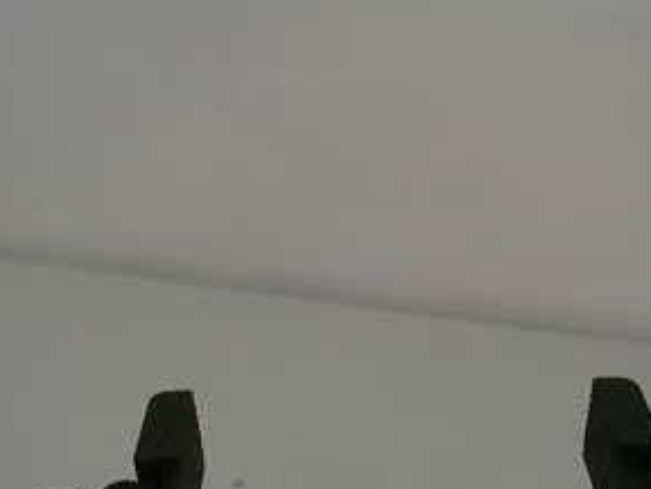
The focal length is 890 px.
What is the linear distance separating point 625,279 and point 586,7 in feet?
0.479

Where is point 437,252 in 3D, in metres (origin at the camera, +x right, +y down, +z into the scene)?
(0.062, 0.005, 0.490)

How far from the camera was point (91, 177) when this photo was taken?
0.512m

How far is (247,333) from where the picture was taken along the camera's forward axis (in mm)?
463

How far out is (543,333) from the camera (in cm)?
47.9

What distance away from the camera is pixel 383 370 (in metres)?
0.438

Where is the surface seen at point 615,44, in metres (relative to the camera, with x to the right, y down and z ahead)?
(0.137, -0.094, 0.422)

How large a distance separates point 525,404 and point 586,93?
0.505ft

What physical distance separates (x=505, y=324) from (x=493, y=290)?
0.068 feet

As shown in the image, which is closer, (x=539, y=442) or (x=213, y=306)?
(x=539, y=442)

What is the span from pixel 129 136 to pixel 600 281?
268 millimetres

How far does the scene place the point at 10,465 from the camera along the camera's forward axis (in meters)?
0.369

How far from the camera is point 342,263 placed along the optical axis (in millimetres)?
505

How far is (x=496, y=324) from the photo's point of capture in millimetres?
484

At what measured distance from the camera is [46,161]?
0.512 meters

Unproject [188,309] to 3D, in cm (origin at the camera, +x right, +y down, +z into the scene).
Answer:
(-7.3, 3.5, 48.1)

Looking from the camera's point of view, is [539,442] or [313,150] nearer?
[539,442]

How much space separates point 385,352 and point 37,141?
0.228 metres

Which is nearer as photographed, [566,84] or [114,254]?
[566,84]

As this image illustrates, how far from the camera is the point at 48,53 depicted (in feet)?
1.585

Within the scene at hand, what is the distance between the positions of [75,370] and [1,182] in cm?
15.0
